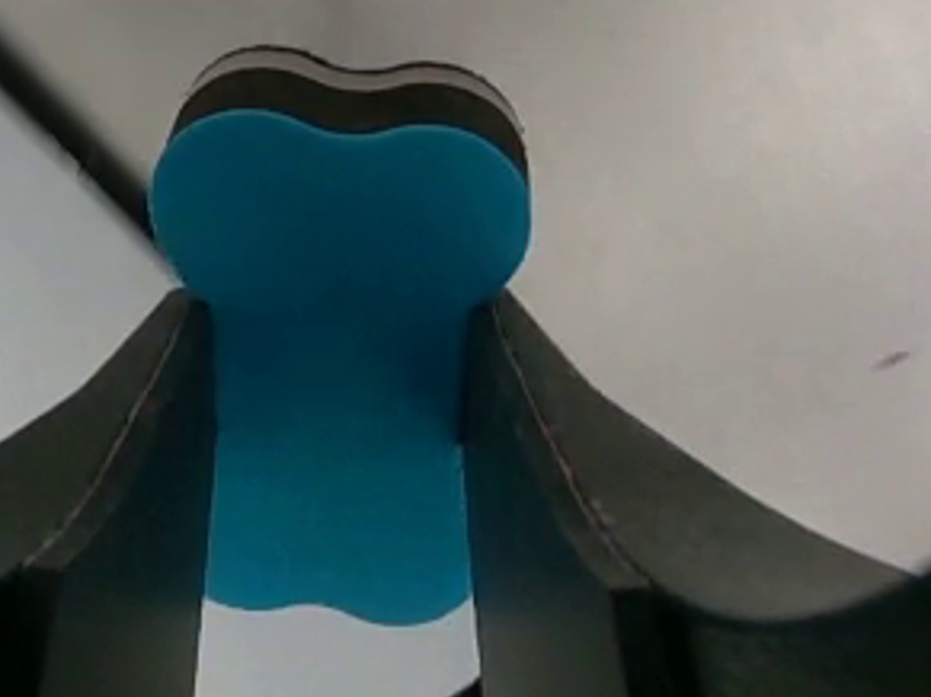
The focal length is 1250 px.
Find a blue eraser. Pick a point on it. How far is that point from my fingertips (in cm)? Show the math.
Where the fingertips would meet: pixel (337, 324), depth ≈ 14.9 cm
Blue eraser: pixel (340, 209), depth ≈ 13.7 cm
Ahead = object depth − fingertip depth = 13.7 − 14.9 = -1.2 cm
Right of the fingertips ≈ 0.0 cm
Down from the fingertips ≈ -1.4 cm
Total distance = √(ahead² + right² + down²) = √((-1.2)² + 0.0² + (-1.4)²) = 1.8 cm
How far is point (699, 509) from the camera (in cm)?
8.3
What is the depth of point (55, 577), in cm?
6.9
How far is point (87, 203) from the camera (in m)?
0.219
